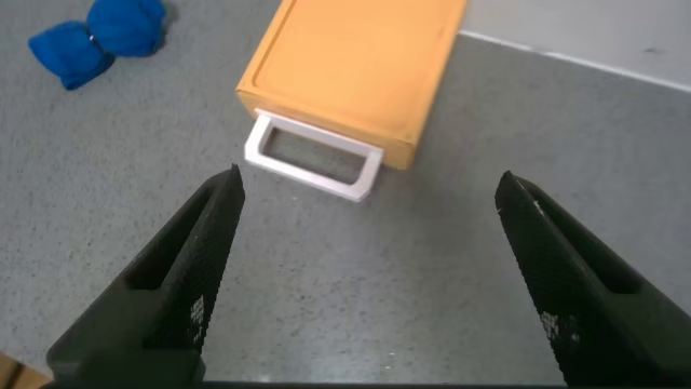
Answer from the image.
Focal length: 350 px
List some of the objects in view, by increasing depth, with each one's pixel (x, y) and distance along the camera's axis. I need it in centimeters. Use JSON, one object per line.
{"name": "orange drawer box", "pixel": [367, 71], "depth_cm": 36.3}
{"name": "blue cloth bundle", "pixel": [77, 52], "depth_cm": 44.7}

